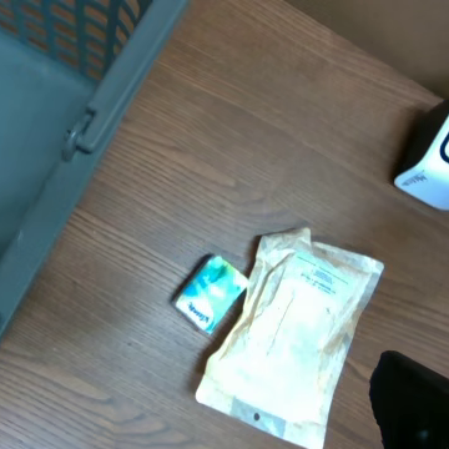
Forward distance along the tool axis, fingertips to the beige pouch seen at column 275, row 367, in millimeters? About 254 mm.
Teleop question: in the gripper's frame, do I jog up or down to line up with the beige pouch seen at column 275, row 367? Down.
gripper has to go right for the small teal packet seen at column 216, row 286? Yes.
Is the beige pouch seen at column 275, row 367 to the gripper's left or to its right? Right.
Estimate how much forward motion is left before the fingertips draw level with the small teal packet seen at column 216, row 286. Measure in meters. About 0.296 m.
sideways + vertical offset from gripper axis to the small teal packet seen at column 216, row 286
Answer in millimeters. Right by 45 mm, then down by 180 mm.
